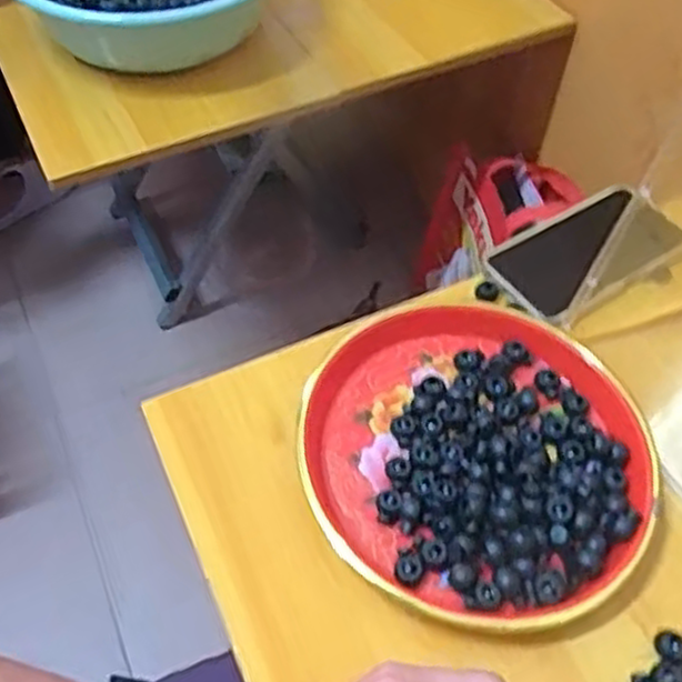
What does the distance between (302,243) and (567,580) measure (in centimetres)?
78.7

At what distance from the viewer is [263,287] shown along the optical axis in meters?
1.24

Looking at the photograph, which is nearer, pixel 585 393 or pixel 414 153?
pixel 585 393

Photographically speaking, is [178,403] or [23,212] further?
[23,212]

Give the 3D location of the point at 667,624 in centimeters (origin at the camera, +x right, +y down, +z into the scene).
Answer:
(18.0, 15.5, 47.3)

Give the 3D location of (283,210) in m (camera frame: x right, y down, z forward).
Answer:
(-0.087, -0.197, 1.131)

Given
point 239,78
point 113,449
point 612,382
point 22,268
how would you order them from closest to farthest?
point 612,382 → point 239,78 → point 113,449 → point 22,268

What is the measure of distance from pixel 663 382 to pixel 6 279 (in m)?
1.01

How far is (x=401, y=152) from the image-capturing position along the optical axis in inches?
42.93

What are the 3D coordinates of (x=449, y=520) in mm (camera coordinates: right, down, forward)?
(63, 105, 494)

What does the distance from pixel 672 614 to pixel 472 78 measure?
71.7cm

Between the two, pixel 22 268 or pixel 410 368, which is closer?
pixel 410 368

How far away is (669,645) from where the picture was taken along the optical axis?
467 mm

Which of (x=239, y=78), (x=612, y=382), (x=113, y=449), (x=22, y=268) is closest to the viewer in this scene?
(x=612, y=382)

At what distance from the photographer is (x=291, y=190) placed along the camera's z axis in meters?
1.10

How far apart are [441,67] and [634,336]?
0.35 meters

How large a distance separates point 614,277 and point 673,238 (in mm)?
63

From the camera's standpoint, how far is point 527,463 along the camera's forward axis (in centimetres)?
50.4

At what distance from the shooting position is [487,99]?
102.4cm

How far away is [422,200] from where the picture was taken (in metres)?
1.17

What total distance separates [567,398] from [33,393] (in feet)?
2.58

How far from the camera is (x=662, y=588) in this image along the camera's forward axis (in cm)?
48.8

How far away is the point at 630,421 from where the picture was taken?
535mm
